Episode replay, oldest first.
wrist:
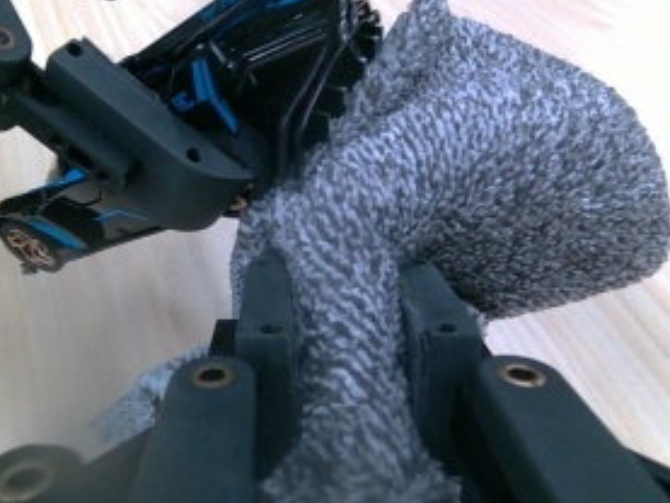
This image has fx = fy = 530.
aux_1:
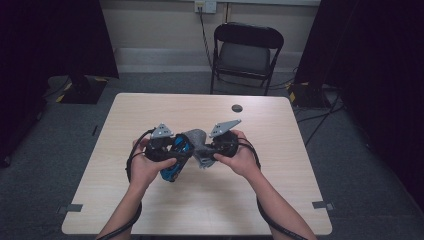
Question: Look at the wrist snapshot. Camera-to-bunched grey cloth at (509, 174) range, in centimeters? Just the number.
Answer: 10

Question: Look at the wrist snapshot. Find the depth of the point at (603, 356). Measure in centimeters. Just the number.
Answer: 23

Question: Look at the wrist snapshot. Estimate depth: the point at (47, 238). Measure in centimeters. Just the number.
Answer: 15

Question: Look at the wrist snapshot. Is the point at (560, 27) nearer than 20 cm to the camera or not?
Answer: no

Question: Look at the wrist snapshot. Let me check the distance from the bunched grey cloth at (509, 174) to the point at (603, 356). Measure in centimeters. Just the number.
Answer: 16

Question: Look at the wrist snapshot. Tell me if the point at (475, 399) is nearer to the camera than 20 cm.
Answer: yes

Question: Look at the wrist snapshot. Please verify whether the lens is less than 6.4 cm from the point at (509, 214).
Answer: no

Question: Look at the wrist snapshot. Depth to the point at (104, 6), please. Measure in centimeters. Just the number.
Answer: 37

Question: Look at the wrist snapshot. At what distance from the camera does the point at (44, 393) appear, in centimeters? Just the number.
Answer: 21

